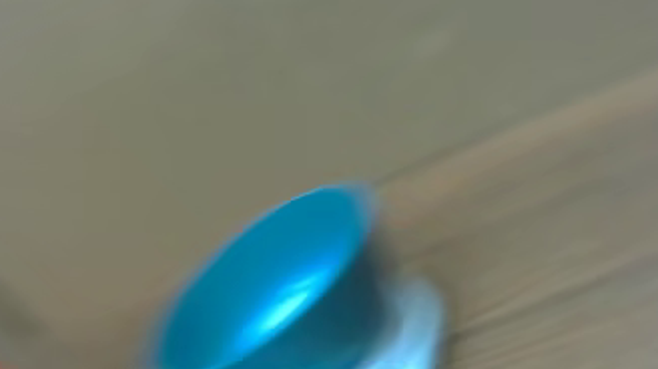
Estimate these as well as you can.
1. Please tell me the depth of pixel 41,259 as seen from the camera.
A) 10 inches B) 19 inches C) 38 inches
C
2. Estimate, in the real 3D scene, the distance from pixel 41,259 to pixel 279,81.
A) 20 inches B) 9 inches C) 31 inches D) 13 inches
A
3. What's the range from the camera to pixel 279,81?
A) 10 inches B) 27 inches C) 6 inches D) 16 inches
B
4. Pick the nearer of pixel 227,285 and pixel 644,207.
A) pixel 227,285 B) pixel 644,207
B
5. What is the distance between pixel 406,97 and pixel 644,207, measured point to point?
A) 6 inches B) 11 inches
B
